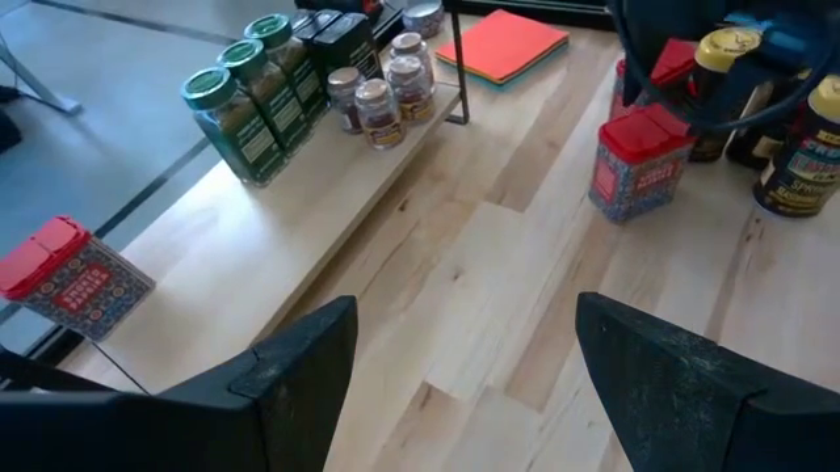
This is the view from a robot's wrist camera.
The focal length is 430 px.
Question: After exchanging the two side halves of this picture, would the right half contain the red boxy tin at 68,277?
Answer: Yes.

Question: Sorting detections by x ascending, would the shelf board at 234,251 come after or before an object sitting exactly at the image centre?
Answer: Before.

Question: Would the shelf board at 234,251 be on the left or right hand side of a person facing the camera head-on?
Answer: Right.

